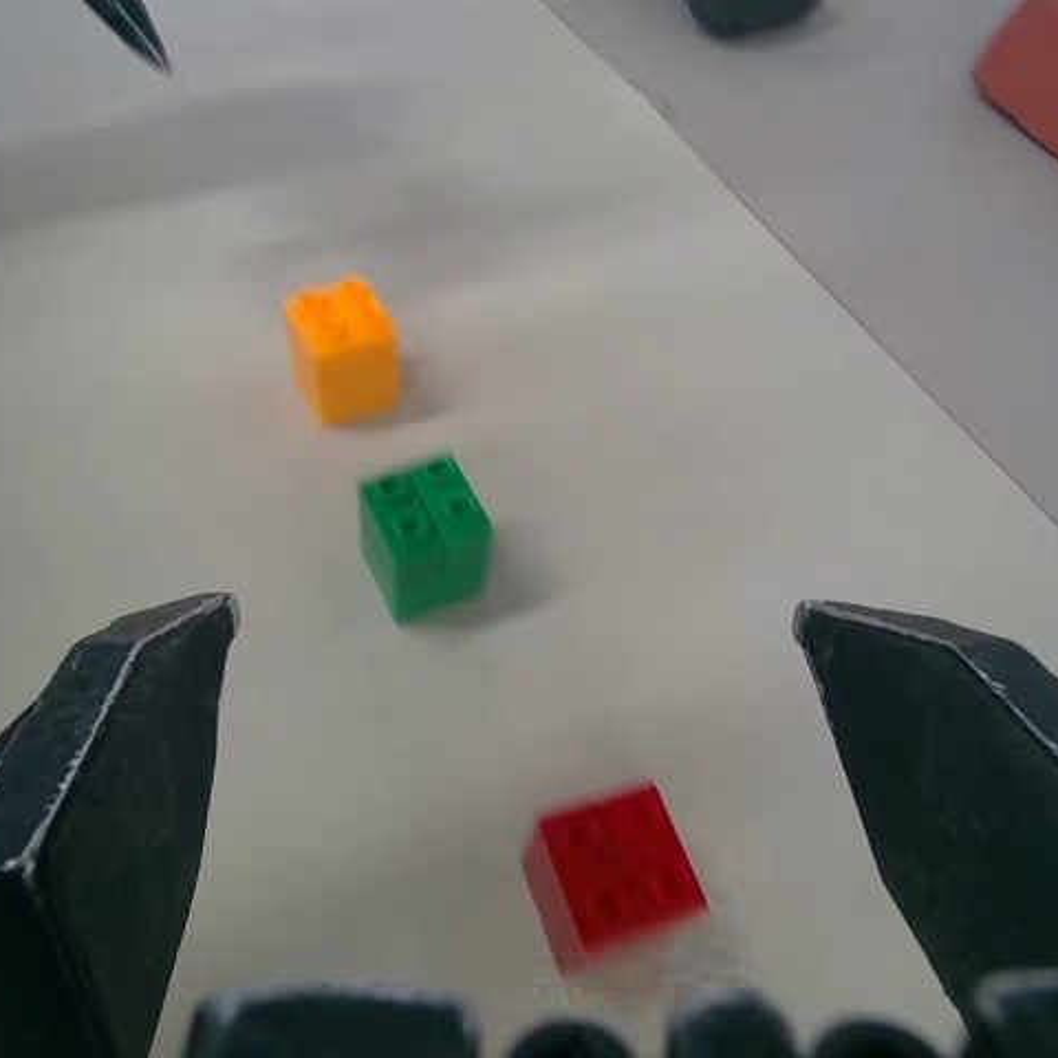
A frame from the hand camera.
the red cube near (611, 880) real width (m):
0.039
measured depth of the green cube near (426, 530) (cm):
24.7
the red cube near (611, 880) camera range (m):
0.196
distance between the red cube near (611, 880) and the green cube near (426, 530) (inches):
4.1
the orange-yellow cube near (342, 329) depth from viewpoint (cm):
28.8
